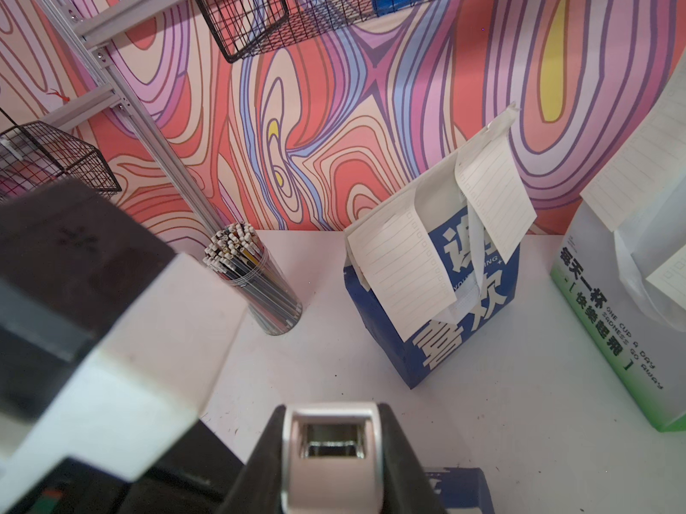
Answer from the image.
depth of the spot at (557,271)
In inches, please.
16.3

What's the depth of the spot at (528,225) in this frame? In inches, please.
12.7

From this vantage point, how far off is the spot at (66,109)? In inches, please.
19.5

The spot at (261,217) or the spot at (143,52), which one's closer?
spot at (143,52)

